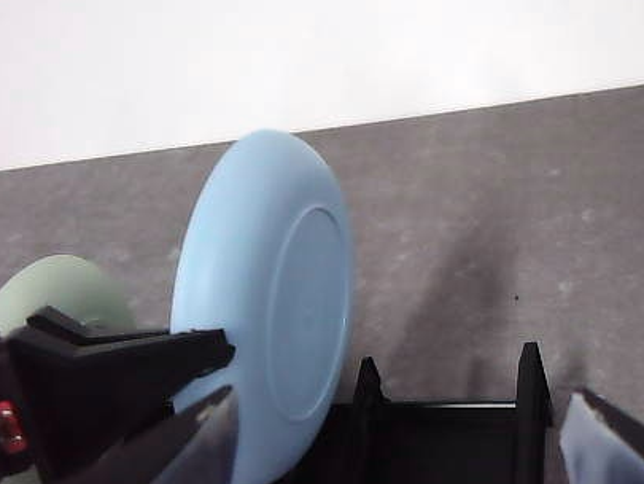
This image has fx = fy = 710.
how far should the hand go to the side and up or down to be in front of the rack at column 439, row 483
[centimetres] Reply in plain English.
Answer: 2.5 centimeters right and 23.7 centimeters down.
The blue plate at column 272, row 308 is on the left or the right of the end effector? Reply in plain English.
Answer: Easy: left.
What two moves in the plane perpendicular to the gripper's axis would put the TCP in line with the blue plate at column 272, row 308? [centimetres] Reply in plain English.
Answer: It's 6.7 centimeters left and 8.2 centimeters down in the gripper's frame.
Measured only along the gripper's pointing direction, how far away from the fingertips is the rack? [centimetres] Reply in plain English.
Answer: I'd say 27.9 centimeters.
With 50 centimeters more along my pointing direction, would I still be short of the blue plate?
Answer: Nope.
